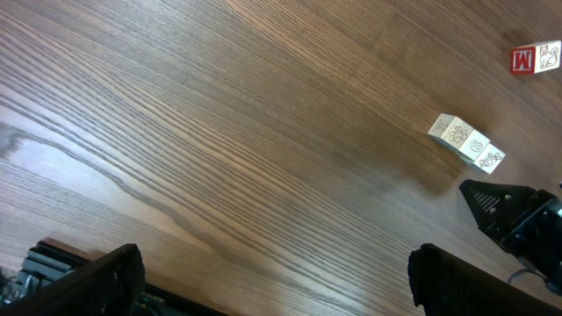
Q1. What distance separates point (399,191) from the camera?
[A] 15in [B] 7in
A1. [A]

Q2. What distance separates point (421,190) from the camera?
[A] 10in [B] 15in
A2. [B]

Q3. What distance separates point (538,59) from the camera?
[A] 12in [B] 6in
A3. [A]

